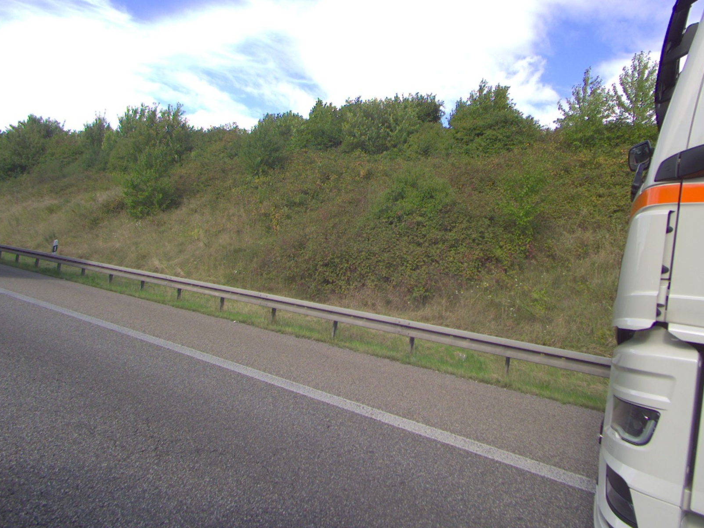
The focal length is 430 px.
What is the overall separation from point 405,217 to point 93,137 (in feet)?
164

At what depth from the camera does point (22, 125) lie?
6162cm

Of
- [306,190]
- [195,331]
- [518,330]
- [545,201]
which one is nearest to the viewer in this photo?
[195,331]

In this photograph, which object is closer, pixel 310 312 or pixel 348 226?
pixel 310 312

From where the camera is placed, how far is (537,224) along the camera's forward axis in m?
14.5

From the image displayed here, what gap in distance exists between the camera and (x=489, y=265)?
44.8 ft

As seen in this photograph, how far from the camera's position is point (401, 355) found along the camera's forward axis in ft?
28.8

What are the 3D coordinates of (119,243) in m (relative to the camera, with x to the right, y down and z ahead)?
(-12.63, -1.04, 24.53)

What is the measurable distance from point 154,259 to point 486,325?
1580 cm

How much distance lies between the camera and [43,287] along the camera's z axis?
42.4 feet

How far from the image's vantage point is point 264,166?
94.5 feet

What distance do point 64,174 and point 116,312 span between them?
44937mm

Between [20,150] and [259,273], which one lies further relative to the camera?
[20,150]

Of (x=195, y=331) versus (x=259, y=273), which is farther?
(x=259, y=273)

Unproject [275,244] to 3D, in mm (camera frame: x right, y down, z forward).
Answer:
(-3334, -833, 19437)

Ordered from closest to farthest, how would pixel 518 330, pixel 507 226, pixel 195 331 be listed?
1. pixel 195 331
2. pixel 518 330
3. pixel 507 226

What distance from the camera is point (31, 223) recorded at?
32.2 m

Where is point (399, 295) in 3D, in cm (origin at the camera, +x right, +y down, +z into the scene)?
(150, 93, 1341)

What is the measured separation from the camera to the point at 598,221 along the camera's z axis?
15.2 m

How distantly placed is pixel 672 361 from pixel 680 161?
835mm

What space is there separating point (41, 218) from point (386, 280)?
30.4 meters

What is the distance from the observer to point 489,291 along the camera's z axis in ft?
42.3

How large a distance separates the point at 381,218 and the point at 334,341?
7658 mm
